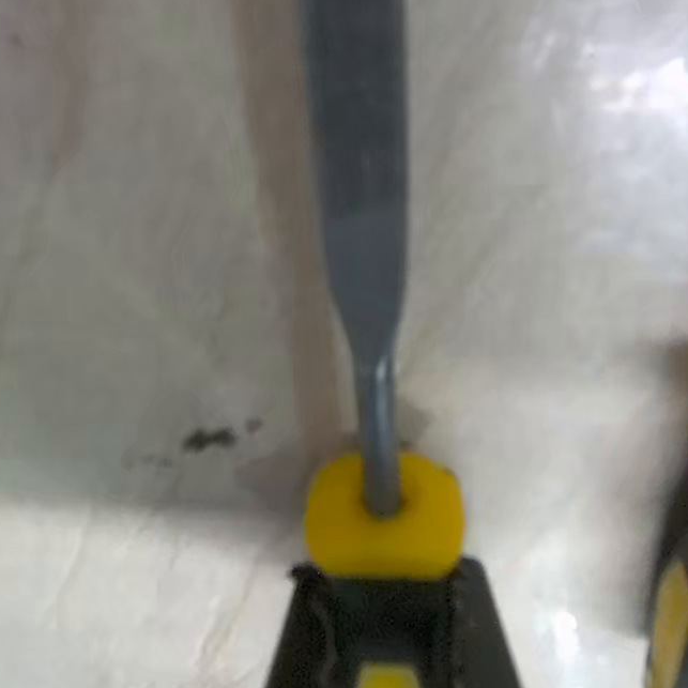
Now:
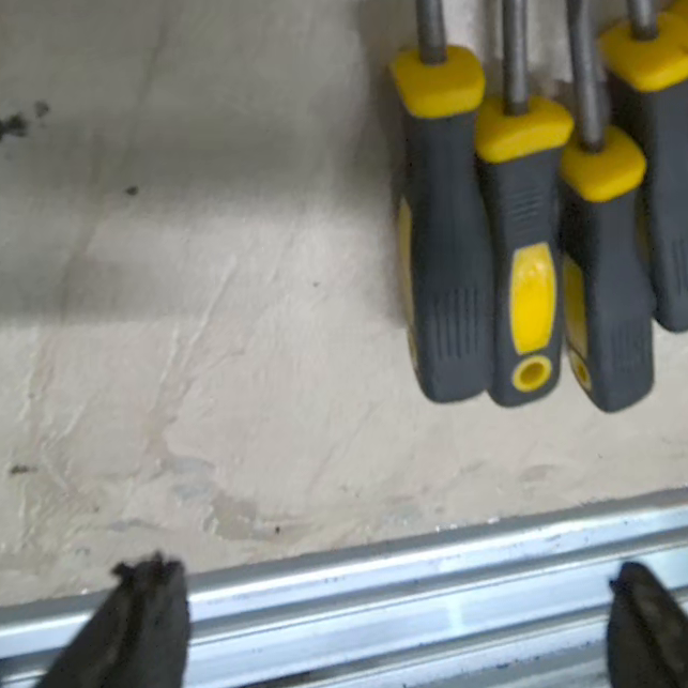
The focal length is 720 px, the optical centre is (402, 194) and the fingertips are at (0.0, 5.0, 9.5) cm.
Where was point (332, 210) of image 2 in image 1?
[577, 533]
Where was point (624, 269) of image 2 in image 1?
out of view
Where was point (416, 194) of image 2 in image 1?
out of view
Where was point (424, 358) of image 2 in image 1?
out of view
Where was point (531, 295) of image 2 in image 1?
out of view
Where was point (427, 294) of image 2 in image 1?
out of view
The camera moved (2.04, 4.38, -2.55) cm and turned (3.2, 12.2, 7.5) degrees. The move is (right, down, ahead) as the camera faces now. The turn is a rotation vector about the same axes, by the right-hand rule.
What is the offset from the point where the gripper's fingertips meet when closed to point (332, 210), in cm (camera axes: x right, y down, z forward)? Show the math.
Same point in image 1: (577, 533)
Lens distortion: small
Corrected for the turn = (577, 533) rotated by (-3.2, -12.2, -7.5) degrees = (468, 555)
Shift in y = 555 - 210 = 345 px
Pixels from centre = 555 - 194 = 361 px
Depth = (focal length * move down - pixels from centre * move ahead) / shift = (720 * 4.38 - 361 * (-2.55)) / 345 = (3153.6 - (-920.55)) / 345 = 4074.15 / 345 = 11.8 cm
Right of the camera = (x - centre x) * depth / focal length = (332 - 402) * 11.8 / 720 = -1.1 cm
Down from the camera = (y - centre y) * depth / focal length = (210 - 194) * 11.8 / 720 = 0.3 cm
Offset = (right, down, depth) - fingertips = (-1.1, 0.3, 11.8) - (0.0, 5.0, 9.5) = (-1.1, -4.7, 2.3) cm
Would closing now pinch that exact spot? no
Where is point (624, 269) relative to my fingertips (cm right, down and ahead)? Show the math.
Same point in image 1: out of view, so can't triangulate
Depth ≈ 12.9 cm
Right of the camera = (x - centre x) * depth / focal length = (624 - 402) * 12.9 / 720 = 4.0 cm
Down from the camera = (y - centre y) * depth / focal length = (269 - 194) * 12.9 / 720 = 1.3 cm
Offset = (right, down, depth) - fingertips = (4.0, 1.3, 12.9) - (0.0, 5.0, 9.5) = (4.0, -3.7, 3.4) cm
Would closing now pinch that exact spot? no
